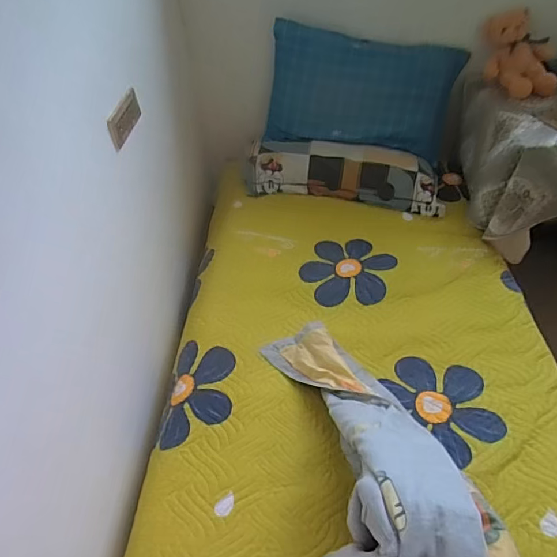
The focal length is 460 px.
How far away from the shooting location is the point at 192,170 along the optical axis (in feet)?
6.193

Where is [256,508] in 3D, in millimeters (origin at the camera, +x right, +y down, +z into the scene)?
(-42, 439, 867)

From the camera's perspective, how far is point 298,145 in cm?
169.2

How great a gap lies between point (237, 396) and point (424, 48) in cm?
134.1

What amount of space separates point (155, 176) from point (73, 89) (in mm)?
368

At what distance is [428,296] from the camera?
1268mm

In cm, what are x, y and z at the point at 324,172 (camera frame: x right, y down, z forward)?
(16.2, -36.9, 158.9)

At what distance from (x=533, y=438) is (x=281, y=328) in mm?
607

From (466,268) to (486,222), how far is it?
0.200 metres

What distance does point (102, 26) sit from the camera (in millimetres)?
917

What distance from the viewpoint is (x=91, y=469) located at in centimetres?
87.3

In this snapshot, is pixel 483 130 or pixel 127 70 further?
pixel 483 130

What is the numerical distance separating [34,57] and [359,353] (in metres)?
0.913

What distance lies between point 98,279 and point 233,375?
0.376 m

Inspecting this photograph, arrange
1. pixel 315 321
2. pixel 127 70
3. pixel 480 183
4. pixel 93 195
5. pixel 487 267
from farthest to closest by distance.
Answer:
pixel 480 183 > pixel 487 267 > pixel 315 321 > pixel 127 70 > pixel 93 195

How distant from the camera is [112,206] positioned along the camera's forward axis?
3.258ft

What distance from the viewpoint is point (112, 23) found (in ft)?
3.107

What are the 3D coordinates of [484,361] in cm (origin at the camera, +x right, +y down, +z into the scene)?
(49.4, 19.8, 109.1)

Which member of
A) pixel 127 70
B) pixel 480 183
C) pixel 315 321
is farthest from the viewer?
pixel 480 183

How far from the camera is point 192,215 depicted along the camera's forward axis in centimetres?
194.1

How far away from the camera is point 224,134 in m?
1.866

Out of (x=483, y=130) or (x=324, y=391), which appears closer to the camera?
(x=324, y=391)
